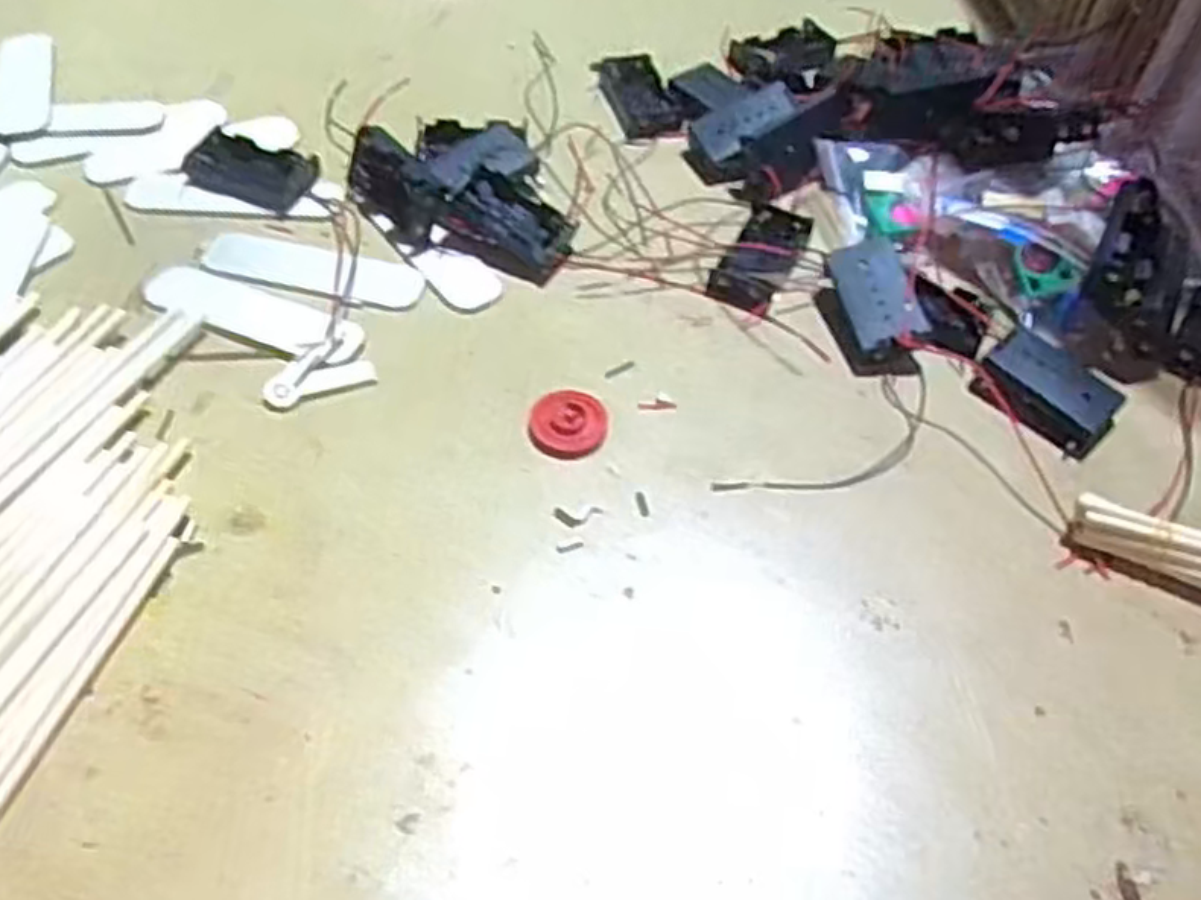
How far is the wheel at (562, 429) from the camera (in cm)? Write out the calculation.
Endpoints: (526, 425), (608, 425)
True span: about 3.5 cm
Apparent span = 608 - 526 = 82 px
Focal length: about 1040 px
Depth = focal length * true span / apparent span = 1040 * 3.5 / 82 = 44.4 cm
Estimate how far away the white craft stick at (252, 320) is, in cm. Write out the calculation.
Endpoints: (148, 280), (359, 352)
True span: about 9.9 cm
Apparent span = sqrt((359 - 148)^2 + (352 - 280)^2) = 223 px
Depth = focal length * true span / apparent span = 1040 * 9.9 / 223 = 46.2 cm
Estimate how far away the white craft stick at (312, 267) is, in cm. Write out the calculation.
Endpoints: (202, 249), (423, 293)
True span: about 10.6 cm
Apparent span = sqrt((423 - 202)^2 + (293 - 249)^2) = 225 px
Depth = focal length * true span / apparent span = 1040 * 10.6 / 225 = 49.0 cm
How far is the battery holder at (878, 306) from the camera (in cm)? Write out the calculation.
Endpoints: (851, 244), (898, 375)
True span: about 6.4 cm
Apparent span = sqrt((898 - 851)^2 + (375 - 244)^2) = 139 px
Depth = focal length * true span / apparent span = 1040 * 6.4 / 139 = 47.9 cm
